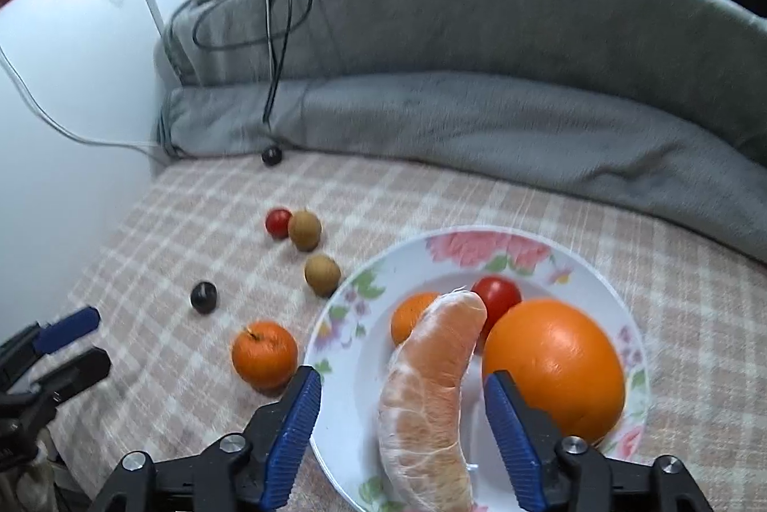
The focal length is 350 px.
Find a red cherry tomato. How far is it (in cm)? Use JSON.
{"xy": [278, 218], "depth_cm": 27.3}
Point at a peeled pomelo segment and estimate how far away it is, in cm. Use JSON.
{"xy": [424, 463], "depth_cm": 13.5}
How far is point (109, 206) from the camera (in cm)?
36.8
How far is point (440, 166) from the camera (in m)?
0.306
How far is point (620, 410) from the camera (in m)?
0.117
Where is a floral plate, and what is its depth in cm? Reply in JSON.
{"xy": [351, 347], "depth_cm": 18.9}
